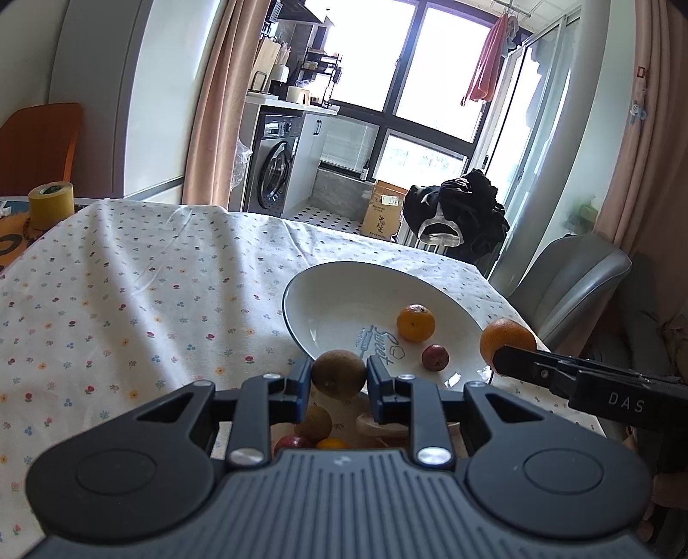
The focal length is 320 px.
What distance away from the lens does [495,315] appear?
1.449 ft

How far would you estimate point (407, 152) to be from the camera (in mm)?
2667

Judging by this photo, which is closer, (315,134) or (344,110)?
(315,134)

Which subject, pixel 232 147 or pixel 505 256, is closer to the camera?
pixel 232 147

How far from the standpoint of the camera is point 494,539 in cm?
3.5

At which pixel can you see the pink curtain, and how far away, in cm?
(215,103), 98.9 cm

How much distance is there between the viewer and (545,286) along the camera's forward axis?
1.09 metres

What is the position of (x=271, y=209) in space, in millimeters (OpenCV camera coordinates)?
(-455, -510, 2027)

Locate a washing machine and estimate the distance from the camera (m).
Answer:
[275, 170], 1.852 m

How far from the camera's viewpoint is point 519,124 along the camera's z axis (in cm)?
159.1

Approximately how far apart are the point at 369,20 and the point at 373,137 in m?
1.18

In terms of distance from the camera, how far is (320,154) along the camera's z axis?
2.66m

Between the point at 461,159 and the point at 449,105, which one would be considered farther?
the point at 461,159

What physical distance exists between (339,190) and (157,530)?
2925 mm

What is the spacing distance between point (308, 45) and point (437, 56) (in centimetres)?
114.0

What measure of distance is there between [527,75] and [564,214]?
1.29 m

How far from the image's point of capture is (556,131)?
979 mm

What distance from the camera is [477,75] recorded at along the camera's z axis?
1659mm

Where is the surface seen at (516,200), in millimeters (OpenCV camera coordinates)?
(893, -437, 1404)

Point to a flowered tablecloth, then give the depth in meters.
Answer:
[129,293], 0.256 meters
